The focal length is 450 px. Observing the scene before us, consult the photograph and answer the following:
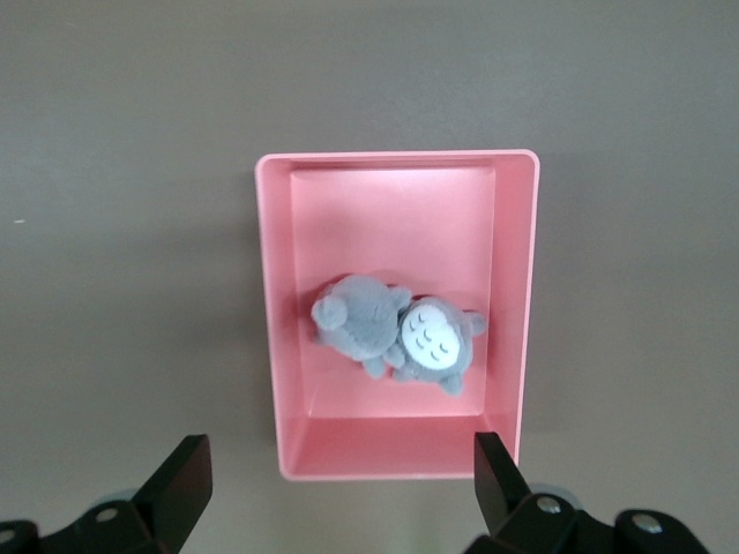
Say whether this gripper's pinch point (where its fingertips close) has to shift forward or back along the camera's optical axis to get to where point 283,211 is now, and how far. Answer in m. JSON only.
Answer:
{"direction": "forward", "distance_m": 0.286}

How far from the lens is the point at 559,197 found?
476 millimetres

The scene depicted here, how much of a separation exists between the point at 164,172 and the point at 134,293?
143mm

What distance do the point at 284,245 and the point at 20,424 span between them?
0.418 metres

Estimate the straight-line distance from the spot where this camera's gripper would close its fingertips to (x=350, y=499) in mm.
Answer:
467

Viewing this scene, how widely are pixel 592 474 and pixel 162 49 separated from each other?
0.695m

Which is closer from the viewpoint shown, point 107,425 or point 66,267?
point 66,267

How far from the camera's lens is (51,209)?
48.2 cm

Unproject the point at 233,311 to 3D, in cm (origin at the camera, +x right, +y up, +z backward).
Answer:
(-15.8, -3.7, -51.1)

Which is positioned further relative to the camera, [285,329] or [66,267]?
[66,267]

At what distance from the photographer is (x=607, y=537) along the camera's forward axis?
0.099 m

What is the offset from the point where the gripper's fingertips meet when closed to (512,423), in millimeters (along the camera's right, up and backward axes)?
(152, -86, -287)

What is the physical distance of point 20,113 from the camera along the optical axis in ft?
1.502

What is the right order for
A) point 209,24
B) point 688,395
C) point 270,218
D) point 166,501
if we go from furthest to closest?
1. point 688,395
2. point 209,24
3. point 270,218
4. point 166,501

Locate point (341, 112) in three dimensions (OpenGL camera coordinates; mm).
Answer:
(-32, 170, -456)

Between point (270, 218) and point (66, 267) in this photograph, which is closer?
point (270, 218)

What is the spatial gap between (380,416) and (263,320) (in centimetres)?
18.3

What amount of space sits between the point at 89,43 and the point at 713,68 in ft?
2.043

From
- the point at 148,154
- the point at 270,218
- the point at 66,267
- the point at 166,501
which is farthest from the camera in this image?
the point at 66,267

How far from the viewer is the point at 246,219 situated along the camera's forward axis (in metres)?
0.484

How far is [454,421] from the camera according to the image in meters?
0.535

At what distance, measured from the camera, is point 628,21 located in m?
0.433

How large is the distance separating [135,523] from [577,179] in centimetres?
48.7

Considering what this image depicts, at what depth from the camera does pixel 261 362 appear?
0.527 metres

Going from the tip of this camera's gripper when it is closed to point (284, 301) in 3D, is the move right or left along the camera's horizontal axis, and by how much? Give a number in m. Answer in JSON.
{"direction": "left", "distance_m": 0.079}

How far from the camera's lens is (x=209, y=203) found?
18.91 inches

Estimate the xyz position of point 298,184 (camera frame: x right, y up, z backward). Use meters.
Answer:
(-0.079, 0.101, -0.477)
